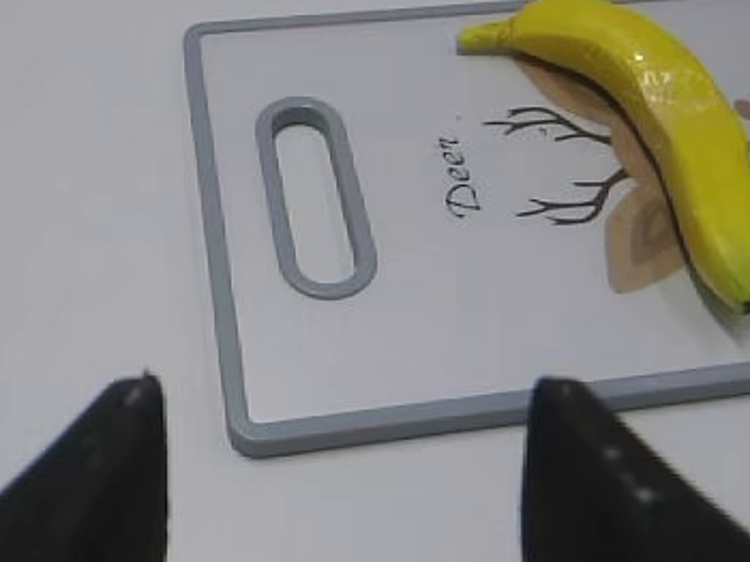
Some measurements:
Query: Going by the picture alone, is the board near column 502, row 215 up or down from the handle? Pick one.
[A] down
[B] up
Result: [A] down
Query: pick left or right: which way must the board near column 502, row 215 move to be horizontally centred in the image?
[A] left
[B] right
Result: [A] left
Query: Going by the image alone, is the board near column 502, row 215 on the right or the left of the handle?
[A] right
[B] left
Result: [A] right
